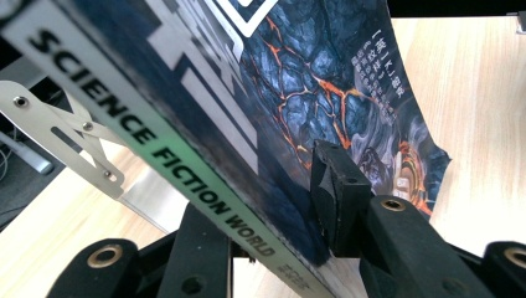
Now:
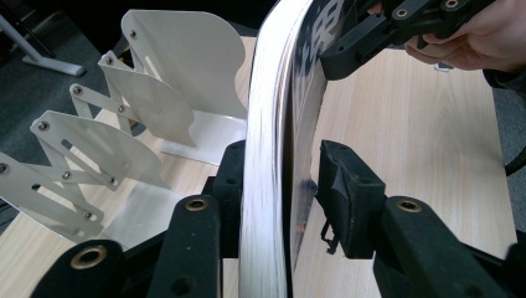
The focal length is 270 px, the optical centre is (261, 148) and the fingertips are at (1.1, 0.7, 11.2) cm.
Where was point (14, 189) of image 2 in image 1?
[31, 125]
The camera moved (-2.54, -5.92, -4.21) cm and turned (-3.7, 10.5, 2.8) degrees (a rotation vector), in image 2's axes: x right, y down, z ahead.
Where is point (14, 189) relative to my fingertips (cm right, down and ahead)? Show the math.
Match in image 1: (31, 125)
Lens distortion: small
Corrected for the turn = (31, 125) rotated by (3.7, -10.5, -2.8) degrees = (-75, 116)
Shift in x = -75 - 14 = -89 px
Pixels from centre = -75 - 261 = -336 px
Depth = (focal length * move right - pixels from centre * move ahead) / shift = (270 * (-2.54) - (-336) * (-4.21)) / (-89) = (-685.8 - 1414.56) / (-89) = -2100.36 / (-89) = 23.6 cm
Right of the camera ~ -21.9 cm
Down from the camera ~ 3.6 cm
Offset = (right, down, depth) - fingertips = (-21.9, 3.6, 23.6) - (1.1, 0.7, 11.2) = (-23.0, 2.9, 12.4) cm
Is that point where the fingertips would close? no
